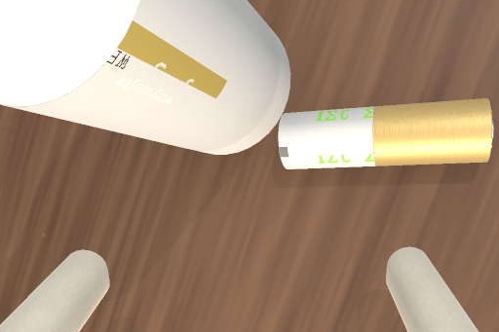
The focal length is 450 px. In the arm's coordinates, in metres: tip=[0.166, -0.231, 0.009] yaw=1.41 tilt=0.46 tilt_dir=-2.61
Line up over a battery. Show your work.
Battery: at (388, 135)
Where the gripper would land: (290, 254)
Gap right in the picture ≈ 0.040 m
Gap up in the picture ≈ 0.042 m
Picture right, in the arm's axes = (cos(yaw), sin(yaw)) = (cos(1.41), sin(1.41)) = (0.160, 0.987)
Picture up, in the arm's axes = (-sin(yaw), cos(yaw)) = (-0.987, 0.160)
Move = gap right * picture right + gap up * picture up = 0.040 * (0.160, 0.987) + 0.042 * (-0.987, 0.160) = (-0.035, 0.046) m
Target = tip + move = (0.166, -0.231) + (-0.035, 0.046) = (0.131, -0.185) m
Distance to move = sqrt((-0.035)^2 + 0.046^2) = 0.058 m
Lined up before moving (within 0.02 m)? 0.058 >= 0.02, so no
